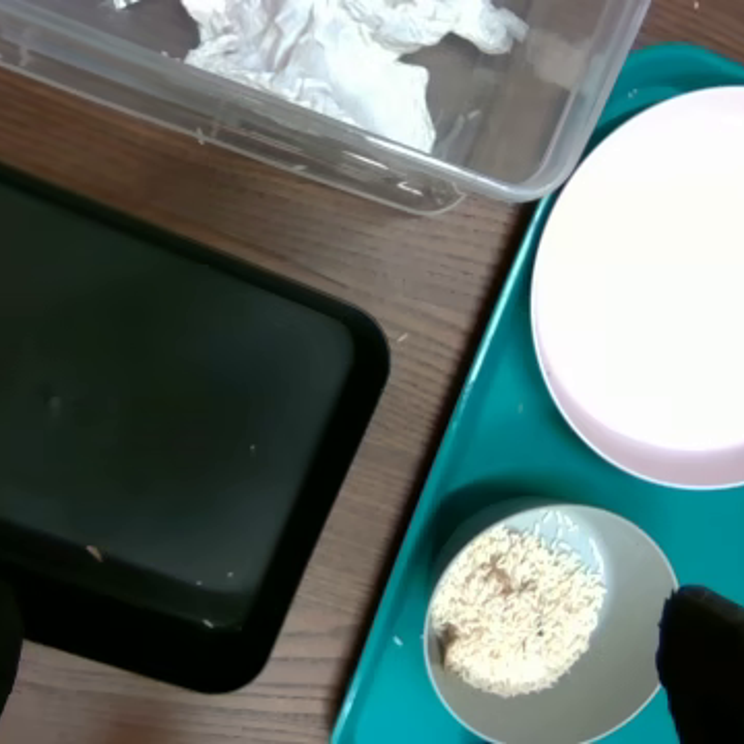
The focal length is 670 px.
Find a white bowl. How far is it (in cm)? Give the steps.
Location: (720, 292)
Endpoints: (720, 89), (720, 486)
Apparent span = 486 − 89 = 397 px
Real span ≈ 18.8 cm
Distance = focal length × real span ÷ apparent span = 670 × 18.8 ÷ 397 = 31.7 cm
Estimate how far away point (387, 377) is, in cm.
29.9
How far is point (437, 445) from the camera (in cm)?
33.3
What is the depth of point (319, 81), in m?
0.263
